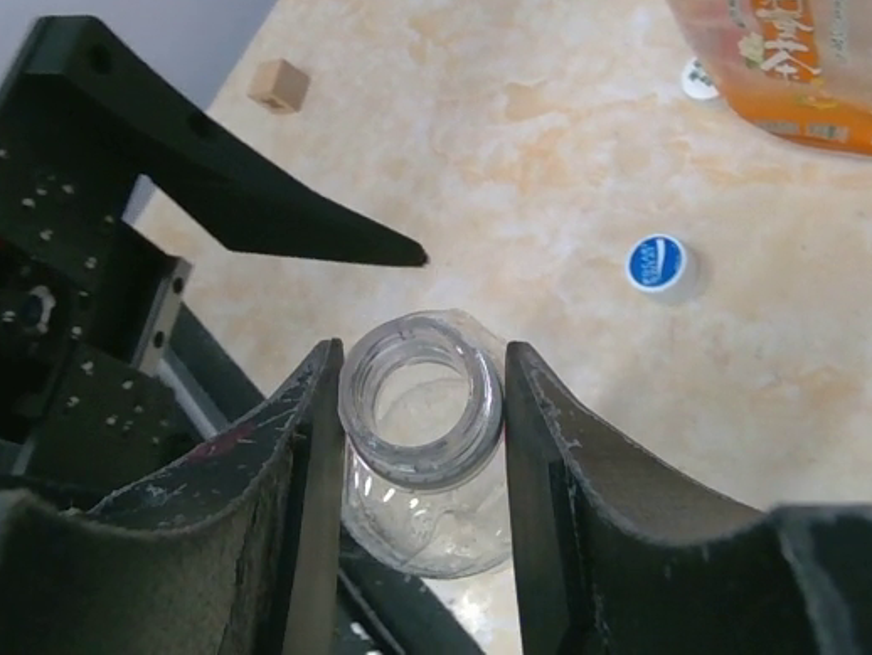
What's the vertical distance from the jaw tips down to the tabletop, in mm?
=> 200 millimeters
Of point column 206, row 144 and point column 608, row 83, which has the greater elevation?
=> Point column 206, row 144
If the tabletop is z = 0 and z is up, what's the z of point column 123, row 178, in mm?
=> 220 millimeters
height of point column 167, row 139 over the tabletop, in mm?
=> 221 millimeters
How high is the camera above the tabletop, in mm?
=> 316 millimeters
